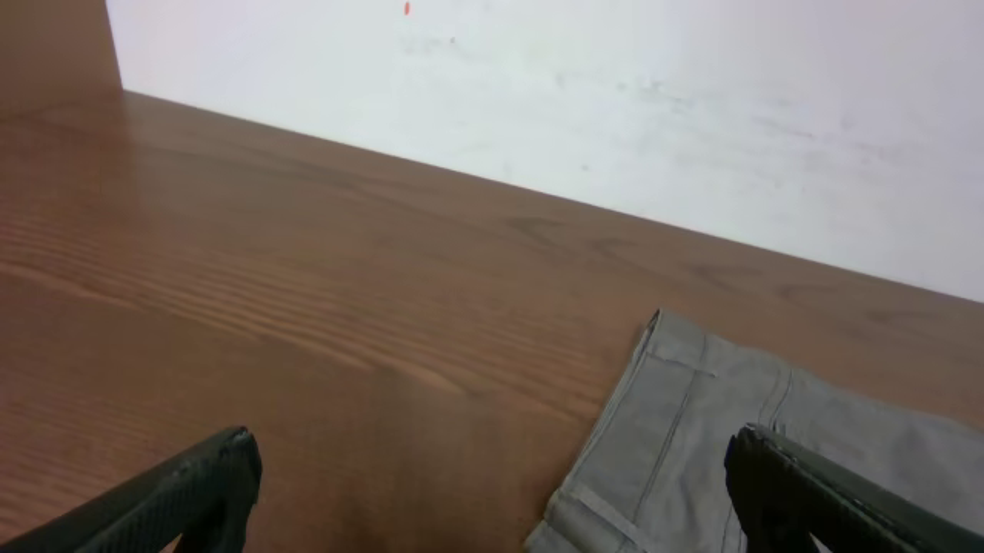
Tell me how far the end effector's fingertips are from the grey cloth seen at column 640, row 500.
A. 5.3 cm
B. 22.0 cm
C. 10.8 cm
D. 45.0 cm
B

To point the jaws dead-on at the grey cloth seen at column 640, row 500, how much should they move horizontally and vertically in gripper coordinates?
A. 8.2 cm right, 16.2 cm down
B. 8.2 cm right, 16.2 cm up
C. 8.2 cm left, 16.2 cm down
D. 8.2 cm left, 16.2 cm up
A

